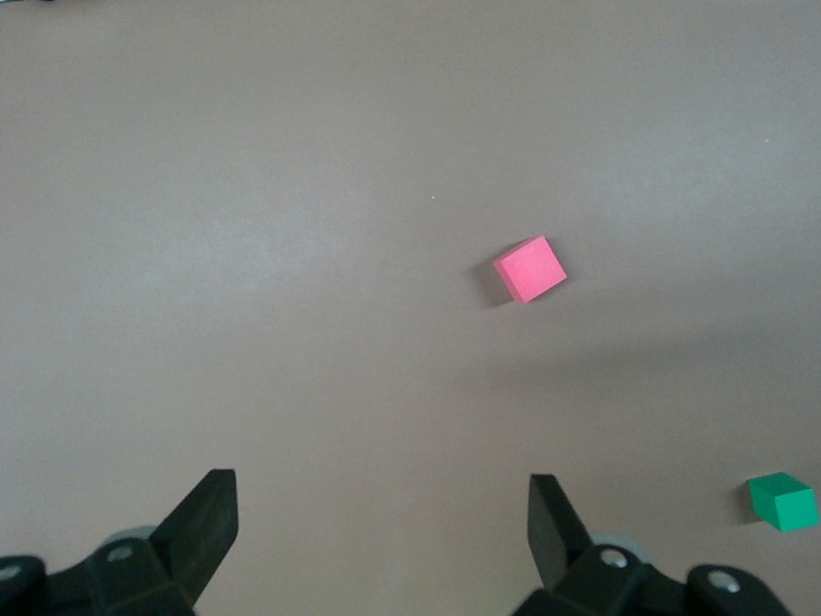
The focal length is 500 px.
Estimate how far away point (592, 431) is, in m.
0.669
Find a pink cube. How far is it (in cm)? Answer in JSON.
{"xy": [530, 270], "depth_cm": 59.0}
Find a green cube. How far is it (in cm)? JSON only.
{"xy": [781, 501], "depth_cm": 62.5}
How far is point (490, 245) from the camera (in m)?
0.647
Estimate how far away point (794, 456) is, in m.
0.671
